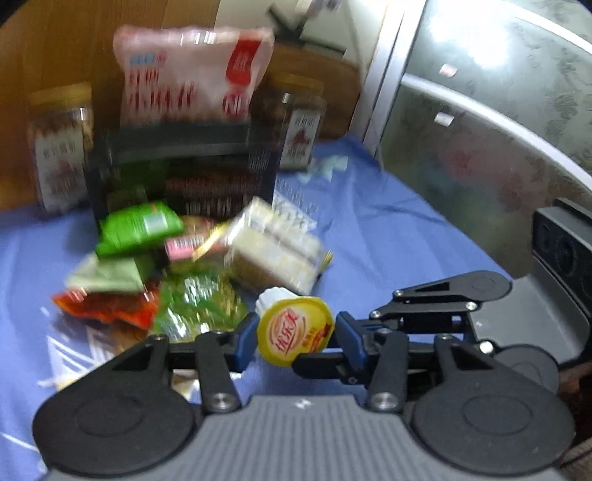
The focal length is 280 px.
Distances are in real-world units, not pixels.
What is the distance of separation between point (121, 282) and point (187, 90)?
0.902 feet

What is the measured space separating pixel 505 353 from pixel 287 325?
117mm

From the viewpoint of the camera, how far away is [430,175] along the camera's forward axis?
0.56 m

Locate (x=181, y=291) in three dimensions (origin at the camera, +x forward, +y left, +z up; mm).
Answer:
(179, 85, -27)

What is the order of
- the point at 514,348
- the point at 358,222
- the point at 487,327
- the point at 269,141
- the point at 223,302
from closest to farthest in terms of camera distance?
the point at 514,348
the point at 487,327
the point at 223,302
the point at 269,141
the point at 358,222

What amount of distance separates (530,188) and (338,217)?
41.6 cm

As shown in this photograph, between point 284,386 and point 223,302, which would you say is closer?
point 284,386

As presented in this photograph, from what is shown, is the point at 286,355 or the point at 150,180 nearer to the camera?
the point at 286,355

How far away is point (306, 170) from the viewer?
1.536 ft

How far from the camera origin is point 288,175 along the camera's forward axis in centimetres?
43.6

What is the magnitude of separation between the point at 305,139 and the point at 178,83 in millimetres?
228

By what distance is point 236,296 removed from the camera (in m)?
0.20

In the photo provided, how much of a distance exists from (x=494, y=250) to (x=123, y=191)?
65.0cm

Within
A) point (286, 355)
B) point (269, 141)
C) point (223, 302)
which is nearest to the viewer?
point (286, 355)

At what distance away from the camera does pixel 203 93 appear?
0.31 meters

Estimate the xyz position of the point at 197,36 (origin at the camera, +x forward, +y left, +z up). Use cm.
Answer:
(26.8, 14.4, 29.6)

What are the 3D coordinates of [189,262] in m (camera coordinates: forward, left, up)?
(0.198, 0.086, -0.007)

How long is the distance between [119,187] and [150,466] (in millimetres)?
250

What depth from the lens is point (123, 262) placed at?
0.525 ft

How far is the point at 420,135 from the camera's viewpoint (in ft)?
1.80

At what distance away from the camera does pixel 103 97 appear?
10.42 inches

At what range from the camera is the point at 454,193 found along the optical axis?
534 millimetres

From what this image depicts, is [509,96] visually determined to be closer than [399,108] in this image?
Yes
